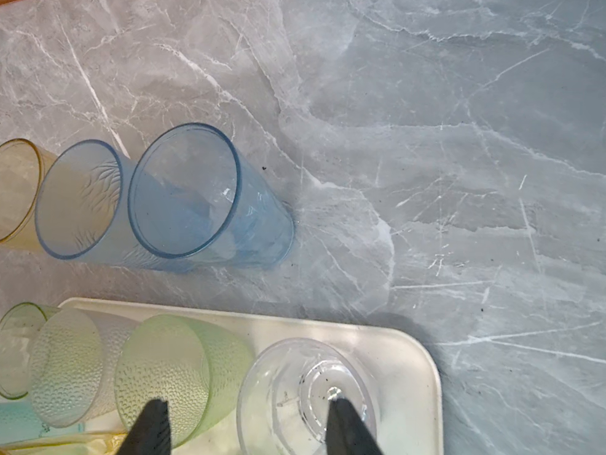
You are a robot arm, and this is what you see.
L/R of the tray at pixel [393, 355] w.r.t. gripper: right
fingertip plane to the tray at pixel [393, 355]: 0.16m
